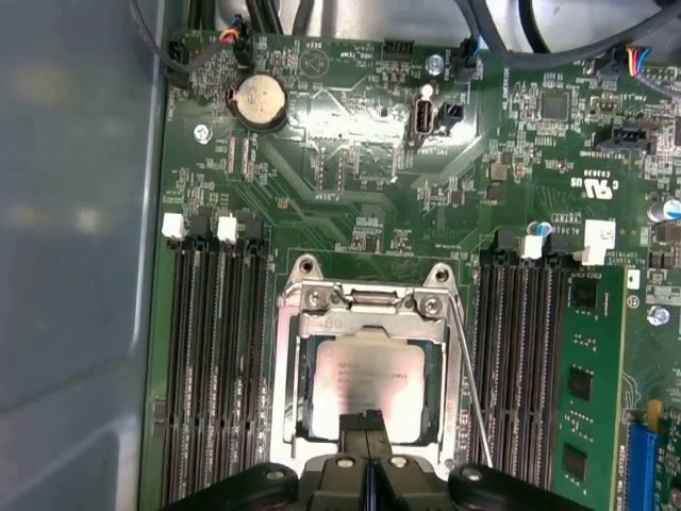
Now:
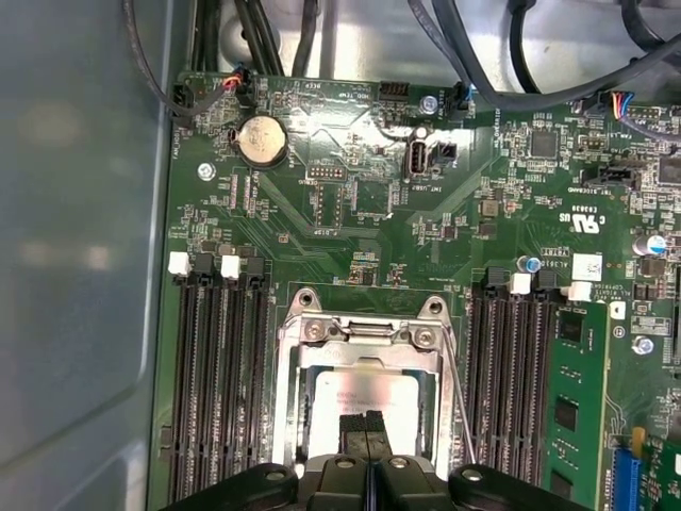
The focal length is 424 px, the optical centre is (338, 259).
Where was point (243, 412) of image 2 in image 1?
[240, 384]
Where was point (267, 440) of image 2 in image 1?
[266, 414]
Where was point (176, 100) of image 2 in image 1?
[171, 56]
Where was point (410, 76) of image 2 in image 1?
[414, 35]
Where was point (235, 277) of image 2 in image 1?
[232, 240]
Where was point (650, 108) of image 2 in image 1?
[666, 68]
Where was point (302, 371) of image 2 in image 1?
[303, 340]
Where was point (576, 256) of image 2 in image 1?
[588, 222]
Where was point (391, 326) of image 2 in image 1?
[395, 294]
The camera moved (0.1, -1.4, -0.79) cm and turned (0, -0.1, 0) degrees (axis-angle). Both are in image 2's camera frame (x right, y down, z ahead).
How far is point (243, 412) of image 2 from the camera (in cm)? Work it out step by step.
Match in image 1: (240, 384)
Lens distortion: small
With the camera's turn undone = (240, 384) rotated by (0, 0.1, 0) degrees = (241, 384)
Shift in y = 384 − 412 = -28 px
Pixels from centre = 384 − 259 = 125 px
Depth = (focal length × move down − pixels from centre × move ahead) ÷ shift = (424 × (-1.4) − 125 × (-0.79)) ÷ (-28) = (-593.6 − (-98.75)) ÷ (-28) = -494.85 ÷ (-28) = 17.7 cm
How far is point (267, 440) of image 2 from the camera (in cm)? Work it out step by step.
Match in image 1: (266, 414)
Lens distortion: small
With the camera's turn undone = (266, 414) rotated by (0, 0.1, 0) degrees = (267, 414)
Shift in y = 414 − 440 = -26 px
Pixels from centre = 414 − 259 = 155 px
Depth = (focal length × move down − pixels from centre × move ahead) ÷ shift = (424 × (-1.4) − 155 × (-0.79)) ÷ (-26) = (-593.6 − (-122.45)) ÷ (-26) = -471.15 ÷ (-26) = 18.1 cm
